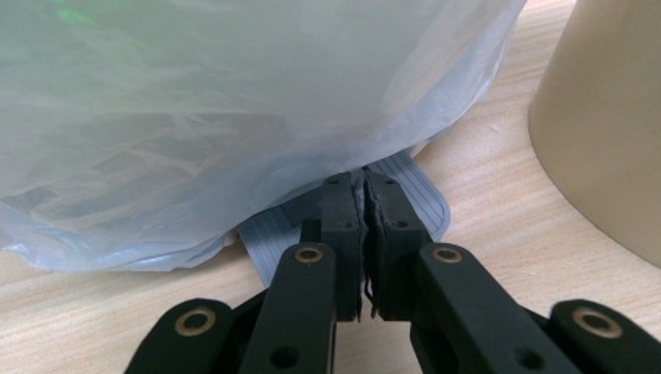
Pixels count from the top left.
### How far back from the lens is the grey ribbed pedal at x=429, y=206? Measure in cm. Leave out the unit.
12.1

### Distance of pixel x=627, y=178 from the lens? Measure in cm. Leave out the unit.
10.2

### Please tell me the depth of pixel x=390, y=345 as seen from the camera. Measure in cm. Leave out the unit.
10.2

